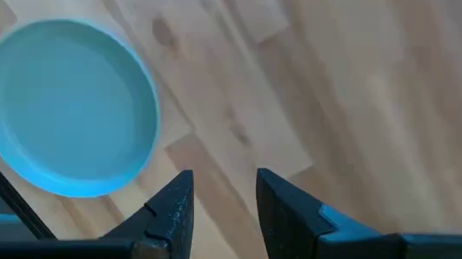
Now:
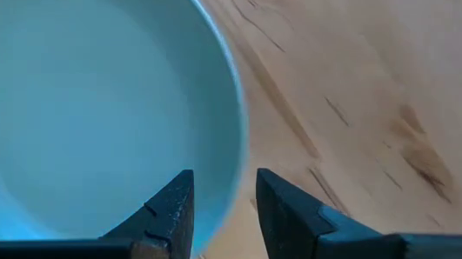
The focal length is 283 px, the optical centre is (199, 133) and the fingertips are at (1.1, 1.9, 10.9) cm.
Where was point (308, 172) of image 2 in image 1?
[191, 137]
